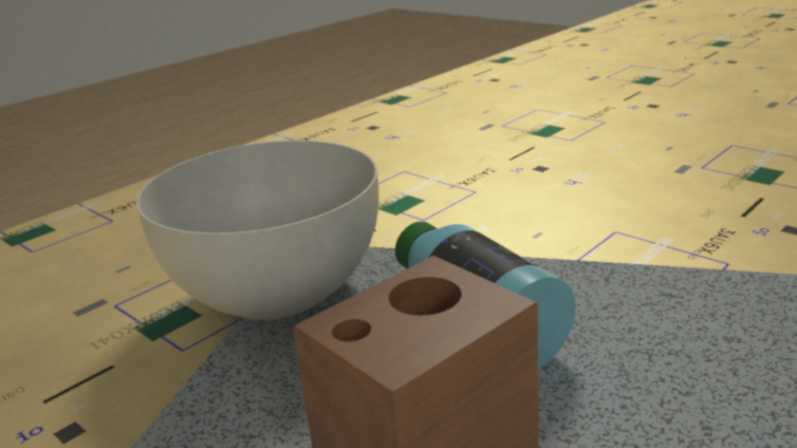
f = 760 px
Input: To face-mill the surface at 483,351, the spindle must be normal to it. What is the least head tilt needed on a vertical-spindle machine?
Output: 90 degrees
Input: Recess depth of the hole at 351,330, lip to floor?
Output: 0.7 cm
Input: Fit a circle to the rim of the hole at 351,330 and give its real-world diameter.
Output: 1.4 cm
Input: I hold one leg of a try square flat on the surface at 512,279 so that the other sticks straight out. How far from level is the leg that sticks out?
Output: 74 degrees
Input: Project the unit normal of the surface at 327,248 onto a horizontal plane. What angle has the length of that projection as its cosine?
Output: 7 degrees
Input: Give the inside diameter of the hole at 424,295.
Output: 2.8 cm
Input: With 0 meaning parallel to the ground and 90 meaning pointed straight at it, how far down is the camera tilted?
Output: 26 degrees
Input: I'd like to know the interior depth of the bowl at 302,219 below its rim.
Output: 6.4 cm
